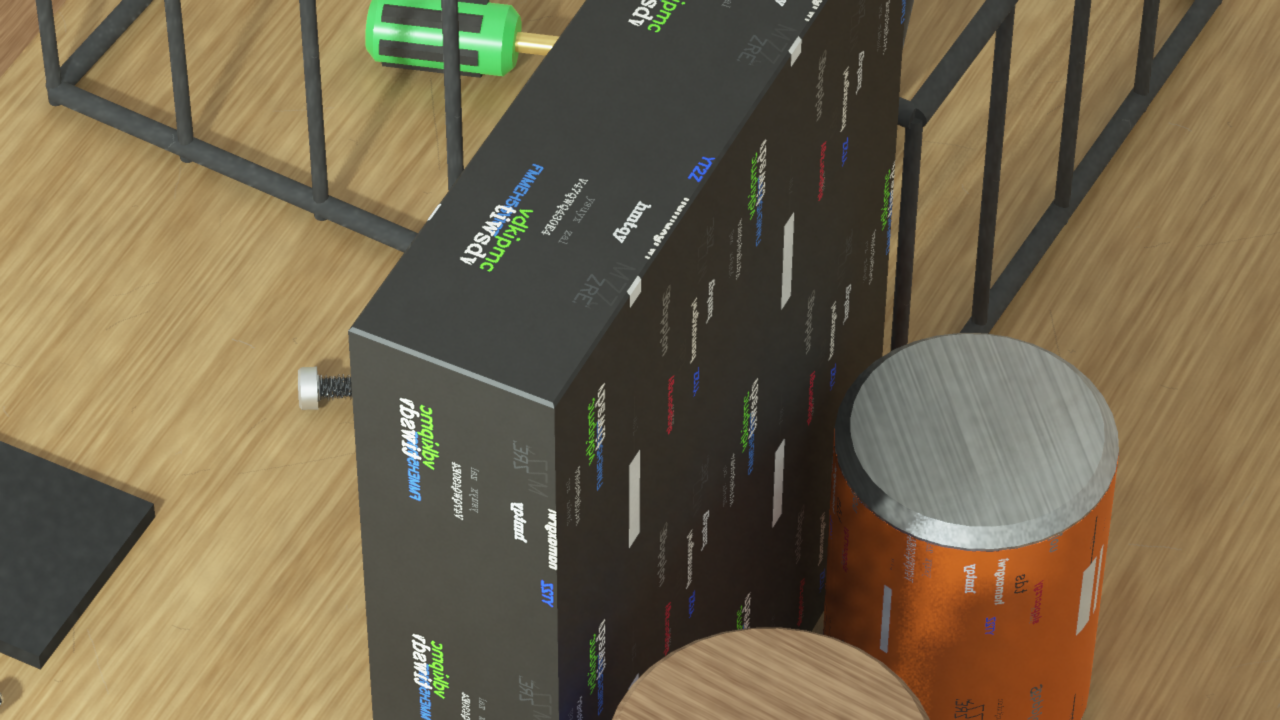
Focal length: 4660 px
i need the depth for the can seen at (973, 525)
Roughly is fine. Approximately 1.2 m.
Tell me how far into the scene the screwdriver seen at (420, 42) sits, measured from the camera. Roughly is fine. Around 1.4 m.
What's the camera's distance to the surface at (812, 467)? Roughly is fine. 1.2 m, roughly.
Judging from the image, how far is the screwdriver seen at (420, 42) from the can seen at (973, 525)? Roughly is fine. Just about 0.3 m.
